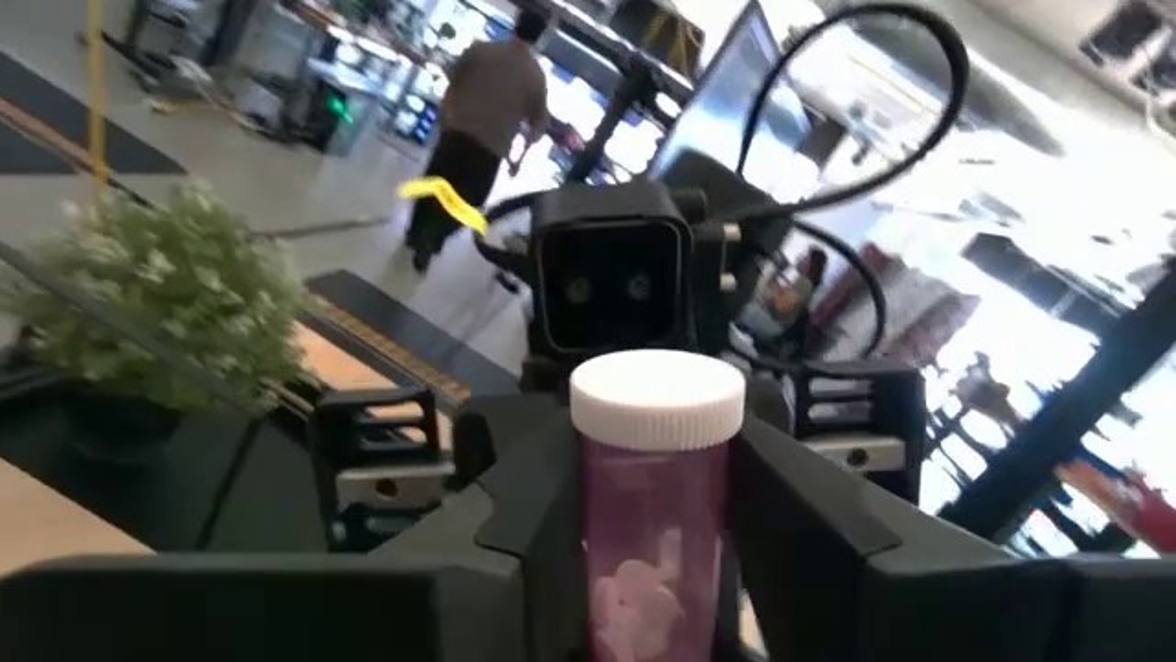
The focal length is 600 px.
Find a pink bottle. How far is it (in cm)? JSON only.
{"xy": [655, 396], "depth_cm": 8.5}
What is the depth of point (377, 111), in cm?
423.2
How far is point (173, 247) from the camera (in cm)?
38.3
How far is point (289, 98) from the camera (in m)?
3.970
